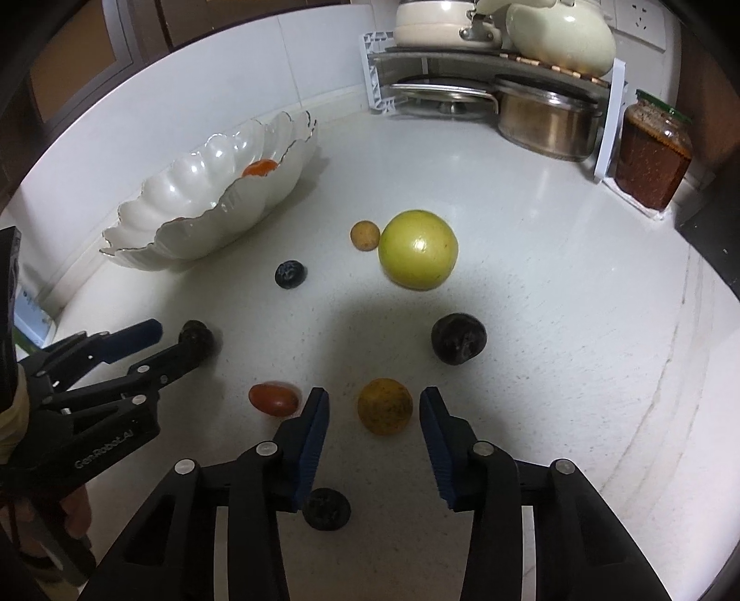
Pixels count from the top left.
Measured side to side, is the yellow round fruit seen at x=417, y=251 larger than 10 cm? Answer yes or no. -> No.
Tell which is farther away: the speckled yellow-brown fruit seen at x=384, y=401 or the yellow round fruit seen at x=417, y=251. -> The yellow round fruit.
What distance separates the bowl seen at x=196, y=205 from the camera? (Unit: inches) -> Roughly 12 in.
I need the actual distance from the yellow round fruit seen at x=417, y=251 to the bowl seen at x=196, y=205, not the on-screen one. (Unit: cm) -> 33 cm
